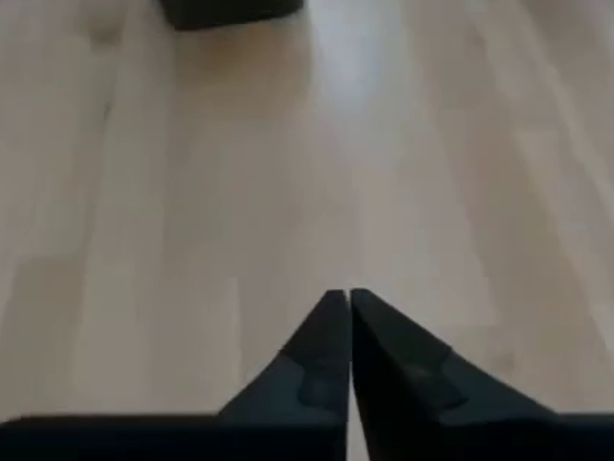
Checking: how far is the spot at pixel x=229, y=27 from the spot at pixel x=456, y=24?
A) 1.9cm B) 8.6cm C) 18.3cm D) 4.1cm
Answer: C
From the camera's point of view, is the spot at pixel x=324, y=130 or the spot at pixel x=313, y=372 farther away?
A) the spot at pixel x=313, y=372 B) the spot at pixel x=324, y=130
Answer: B
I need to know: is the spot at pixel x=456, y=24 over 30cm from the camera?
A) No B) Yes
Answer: B
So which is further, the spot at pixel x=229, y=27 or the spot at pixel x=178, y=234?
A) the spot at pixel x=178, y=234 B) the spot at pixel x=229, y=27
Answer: B
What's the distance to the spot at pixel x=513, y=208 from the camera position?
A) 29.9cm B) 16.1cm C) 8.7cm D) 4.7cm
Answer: A
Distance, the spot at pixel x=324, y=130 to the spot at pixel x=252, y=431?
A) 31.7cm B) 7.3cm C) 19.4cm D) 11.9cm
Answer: A
